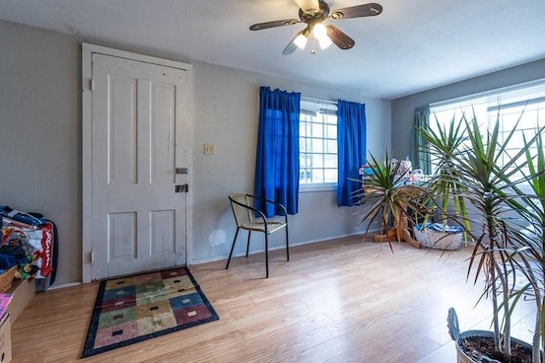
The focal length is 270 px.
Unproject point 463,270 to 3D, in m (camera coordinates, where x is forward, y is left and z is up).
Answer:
(2.70, -1.92, -0.89)

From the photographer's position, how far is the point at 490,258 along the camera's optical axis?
1.00 m

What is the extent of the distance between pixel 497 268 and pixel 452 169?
40 centimetres

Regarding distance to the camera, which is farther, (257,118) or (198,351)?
(257,118)

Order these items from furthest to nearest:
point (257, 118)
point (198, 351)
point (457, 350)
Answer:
point (257, 118) > point (198, 351) > point (457, 350)

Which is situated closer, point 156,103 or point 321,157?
point 156,103

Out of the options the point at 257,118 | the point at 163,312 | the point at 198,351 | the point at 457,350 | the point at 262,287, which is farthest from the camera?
the point at 257,118

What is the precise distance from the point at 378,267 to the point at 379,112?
2.68 m

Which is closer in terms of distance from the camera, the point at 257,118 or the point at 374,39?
the point at 374,39

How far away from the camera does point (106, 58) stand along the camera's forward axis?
2.49 meters

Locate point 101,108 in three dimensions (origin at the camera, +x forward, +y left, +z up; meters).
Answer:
(2.48, 1.53, 0.65)

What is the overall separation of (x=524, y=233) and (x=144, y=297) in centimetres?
241

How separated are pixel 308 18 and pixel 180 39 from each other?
1.25m

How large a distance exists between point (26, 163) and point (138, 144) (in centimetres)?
83

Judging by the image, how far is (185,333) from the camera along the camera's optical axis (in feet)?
5.70

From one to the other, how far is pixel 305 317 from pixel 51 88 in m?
2.73

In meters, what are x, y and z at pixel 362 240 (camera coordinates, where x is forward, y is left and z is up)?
(3.88, -1.29, -0.83)

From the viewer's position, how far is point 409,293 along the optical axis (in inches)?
88.3

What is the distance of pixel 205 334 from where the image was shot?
173 centimetres

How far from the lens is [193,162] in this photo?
294cm

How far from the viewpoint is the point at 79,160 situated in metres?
2.45

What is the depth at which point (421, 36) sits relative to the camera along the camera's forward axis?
2381 mm

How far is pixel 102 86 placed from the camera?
8.14 feet
